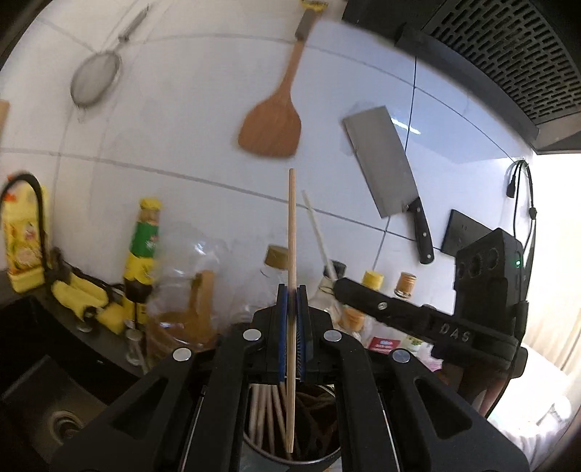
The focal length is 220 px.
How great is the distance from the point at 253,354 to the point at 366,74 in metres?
0.443

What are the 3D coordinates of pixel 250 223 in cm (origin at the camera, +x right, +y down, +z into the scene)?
(-6.3, -2.0, 35.6)

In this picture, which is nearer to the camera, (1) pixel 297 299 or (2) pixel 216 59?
(1) pixel 297 299

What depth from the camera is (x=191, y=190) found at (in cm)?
34.5

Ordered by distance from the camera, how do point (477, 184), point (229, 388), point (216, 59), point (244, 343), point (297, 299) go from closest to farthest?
point (229, 388) < point (244, 343) < point (297, 299) < point (216, 59) < point (477, 184)

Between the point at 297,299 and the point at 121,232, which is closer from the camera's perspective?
the point at 297,299

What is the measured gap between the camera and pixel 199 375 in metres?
0.064

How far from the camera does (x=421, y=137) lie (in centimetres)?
33.6

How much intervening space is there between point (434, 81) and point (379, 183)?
287 millimetres

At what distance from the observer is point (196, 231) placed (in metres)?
0.355

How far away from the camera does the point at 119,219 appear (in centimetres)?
34.9

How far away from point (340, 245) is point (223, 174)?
0.225 m

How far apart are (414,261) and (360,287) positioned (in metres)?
0.283

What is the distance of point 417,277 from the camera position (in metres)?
0.379

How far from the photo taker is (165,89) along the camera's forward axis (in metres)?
0.310

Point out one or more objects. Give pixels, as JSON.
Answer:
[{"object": "wooden chopstick", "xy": [291, 225]}]

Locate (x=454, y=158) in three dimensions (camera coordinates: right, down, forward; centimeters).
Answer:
(33.1, -15.7, 34.2)

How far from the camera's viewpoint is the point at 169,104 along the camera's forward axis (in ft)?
1.036
